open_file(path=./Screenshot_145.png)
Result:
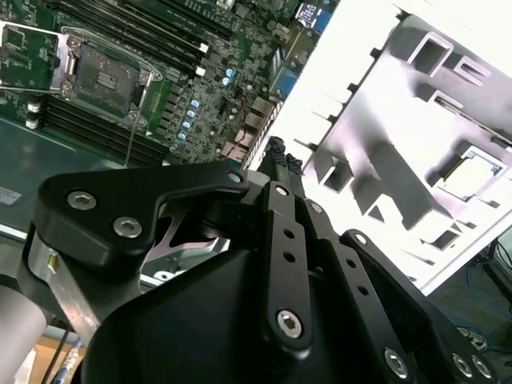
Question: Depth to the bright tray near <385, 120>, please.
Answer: ~0.355 m

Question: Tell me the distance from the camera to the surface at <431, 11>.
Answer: ~0.299 m

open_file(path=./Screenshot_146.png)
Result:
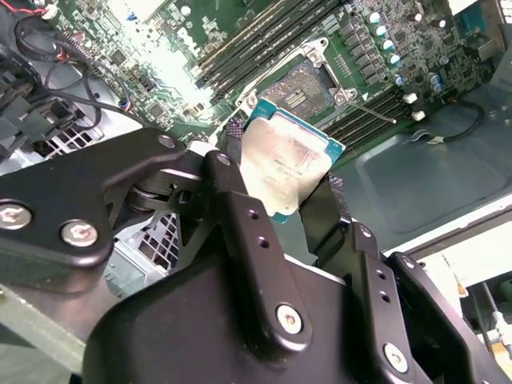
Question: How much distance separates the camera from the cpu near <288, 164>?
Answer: ~0.145 m

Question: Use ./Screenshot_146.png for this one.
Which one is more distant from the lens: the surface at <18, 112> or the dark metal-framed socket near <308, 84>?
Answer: the dark metal-framed socket near <308, 84>

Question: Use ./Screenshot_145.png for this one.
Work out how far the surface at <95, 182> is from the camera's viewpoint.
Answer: ~0.081 m

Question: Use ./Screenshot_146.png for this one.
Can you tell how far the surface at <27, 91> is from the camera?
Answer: ~0.250 m

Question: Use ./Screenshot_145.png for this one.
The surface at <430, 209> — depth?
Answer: ~0.251 m

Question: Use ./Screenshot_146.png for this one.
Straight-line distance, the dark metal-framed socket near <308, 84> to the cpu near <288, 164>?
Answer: ~0.182 m

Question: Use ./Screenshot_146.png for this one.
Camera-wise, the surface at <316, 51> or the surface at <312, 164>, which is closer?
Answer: the surface at <312, 164>

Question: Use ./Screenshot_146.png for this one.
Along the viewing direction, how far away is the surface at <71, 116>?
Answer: ~0.279 m

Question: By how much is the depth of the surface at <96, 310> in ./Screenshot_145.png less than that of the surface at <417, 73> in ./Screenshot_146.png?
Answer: 0.226 m

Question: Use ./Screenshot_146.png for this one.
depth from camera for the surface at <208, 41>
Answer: ~0.286 m

